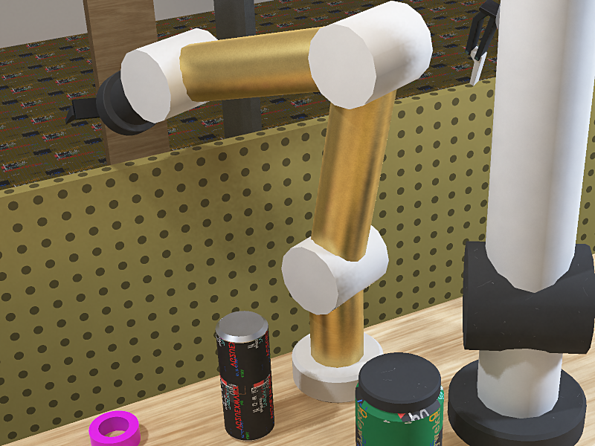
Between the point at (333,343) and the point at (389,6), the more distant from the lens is the point at (333,343).
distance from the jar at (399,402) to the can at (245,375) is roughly 17.4 centimeters
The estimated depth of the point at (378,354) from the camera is 109.2 centimeters.
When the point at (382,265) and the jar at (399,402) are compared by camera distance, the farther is the point at (382,265).
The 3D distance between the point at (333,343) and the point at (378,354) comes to 6.3 centimeters.
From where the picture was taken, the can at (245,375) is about 97.9 centimeters away.
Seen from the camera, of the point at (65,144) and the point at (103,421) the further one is the point at (65,144).
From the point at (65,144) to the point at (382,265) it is 311.2 centimeters.
